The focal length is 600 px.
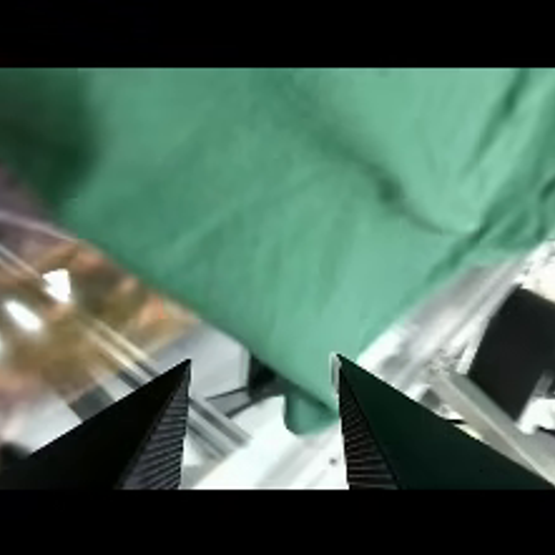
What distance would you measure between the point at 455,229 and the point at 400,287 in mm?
67

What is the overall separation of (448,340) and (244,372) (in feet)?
0.948

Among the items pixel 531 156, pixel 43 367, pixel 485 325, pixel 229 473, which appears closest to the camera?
pixel 43 367

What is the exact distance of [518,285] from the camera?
646mm

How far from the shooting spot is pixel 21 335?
185 millimetres

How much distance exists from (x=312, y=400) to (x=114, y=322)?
0.437 feet

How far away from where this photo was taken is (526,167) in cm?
42.9

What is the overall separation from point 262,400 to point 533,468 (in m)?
0.249

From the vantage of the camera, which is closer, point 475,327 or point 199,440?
point 199,440

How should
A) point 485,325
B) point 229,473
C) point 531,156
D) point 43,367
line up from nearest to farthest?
point 43,367 < point 229,473 < point 531,156 < point 485,325

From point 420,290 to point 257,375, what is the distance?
0.444ft

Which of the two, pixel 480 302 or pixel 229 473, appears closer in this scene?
pixel 229 473

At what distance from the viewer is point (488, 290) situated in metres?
0.599

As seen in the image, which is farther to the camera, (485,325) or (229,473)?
(485,325)

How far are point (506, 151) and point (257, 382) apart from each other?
21.9 cm

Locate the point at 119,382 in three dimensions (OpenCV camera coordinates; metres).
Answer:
(-0.060, 0.040, 0.226)

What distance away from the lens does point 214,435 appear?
27.3cm

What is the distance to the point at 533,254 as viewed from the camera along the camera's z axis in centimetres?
69.2

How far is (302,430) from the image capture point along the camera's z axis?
317 millimetres

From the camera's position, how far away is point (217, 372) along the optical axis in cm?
27.3

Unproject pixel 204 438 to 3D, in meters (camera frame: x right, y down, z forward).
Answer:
(-0.033, 0.072, 0.269)

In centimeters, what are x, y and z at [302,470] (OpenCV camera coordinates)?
(1.6, 12.3, 38.1)

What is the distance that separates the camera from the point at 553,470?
0.439m
